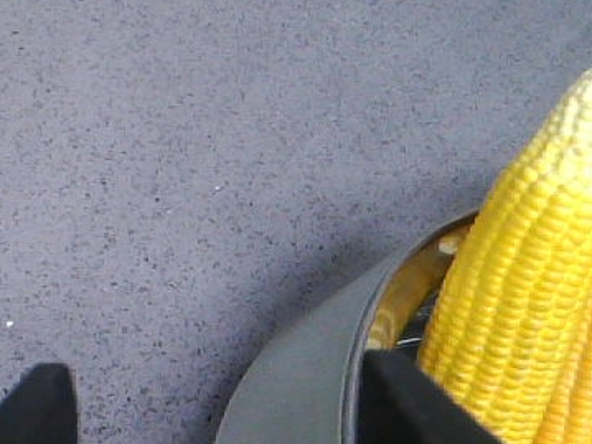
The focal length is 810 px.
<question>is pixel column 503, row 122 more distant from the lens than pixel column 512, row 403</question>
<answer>Yes.</answer>
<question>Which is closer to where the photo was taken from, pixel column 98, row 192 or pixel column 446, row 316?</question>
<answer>Pixel column 446, row 316.</answer>
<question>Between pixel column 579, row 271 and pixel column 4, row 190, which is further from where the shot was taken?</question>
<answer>Pixel column 4, row 190.</answer>
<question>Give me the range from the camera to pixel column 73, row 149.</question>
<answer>16.5in.</answer>
